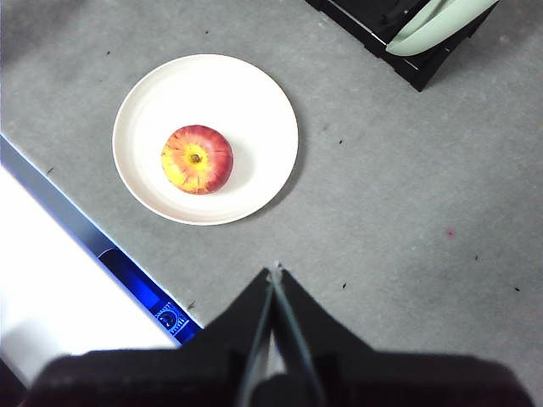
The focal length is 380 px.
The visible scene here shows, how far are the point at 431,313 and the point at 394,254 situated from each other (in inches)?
2.73

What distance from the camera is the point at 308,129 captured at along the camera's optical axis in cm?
45.0

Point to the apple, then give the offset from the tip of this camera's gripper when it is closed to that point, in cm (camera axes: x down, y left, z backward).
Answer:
(197, 158), offset (-6.9, 7.9, -24.1)

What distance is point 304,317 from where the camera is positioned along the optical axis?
94mm

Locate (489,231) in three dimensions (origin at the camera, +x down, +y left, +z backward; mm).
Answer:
(32, -233, -424)

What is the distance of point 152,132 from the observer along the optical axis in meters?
0.432

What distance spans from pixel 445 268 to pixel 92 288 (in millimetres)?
372

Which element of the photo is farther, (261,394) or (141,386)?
(261,394)

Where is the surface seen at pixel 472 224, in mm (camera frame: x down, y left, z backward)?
(24, -214, -425)

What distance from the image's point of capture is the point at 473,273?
41.3 cm

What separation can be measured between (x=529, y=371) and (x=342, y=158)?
0.295 m

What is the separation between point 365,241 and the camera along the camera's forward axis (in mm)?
419

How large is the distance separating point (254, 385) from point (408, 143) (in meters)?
0.407

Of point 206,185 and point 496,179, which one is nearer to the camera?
point 206,185

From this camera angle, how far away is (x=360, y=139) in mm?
448

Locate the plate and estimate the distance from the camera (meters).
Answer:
[255,102], 0.446 meters

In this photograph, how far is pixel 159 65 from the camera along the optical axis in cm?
46.4

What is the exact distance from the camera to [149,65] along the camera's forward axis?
463 mm

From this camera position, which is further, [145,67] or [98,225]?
[145,67]
